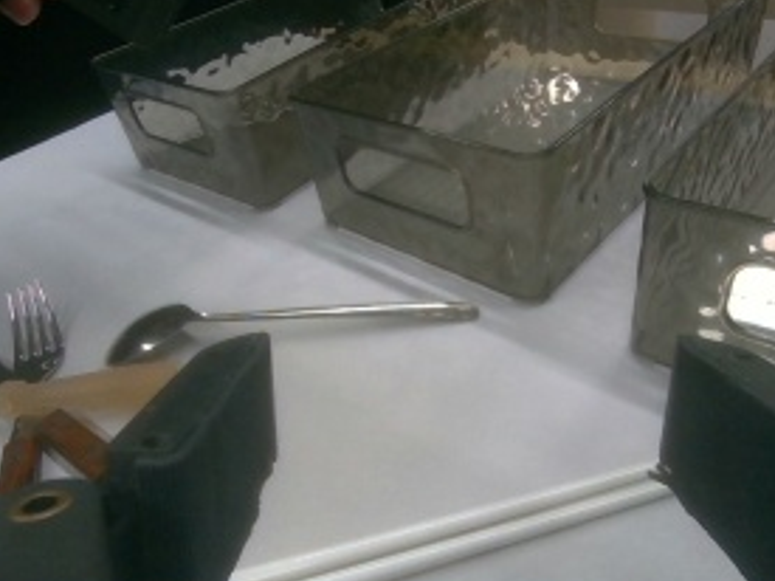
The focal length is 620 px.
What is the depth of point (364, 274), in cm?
32.1
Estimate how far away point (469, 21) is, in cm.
39.5
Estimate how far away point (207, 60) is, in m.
0.474
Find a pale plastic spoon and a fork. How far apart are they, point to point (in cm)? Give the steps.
Pale plastic spoon: at (114, 390), depth: about 25.8 cm
Fork: at (38, 348), depth: about 30.7 cm
Offset across the image: about 6.5 cm
Depth offset = 30.7 - 25.8 = 4.9 cm
Total distance = sqrt(offset across the image^2 + depth offset^2) = sqrt(6.5^2 + 4.9^2) = 8.1 cm
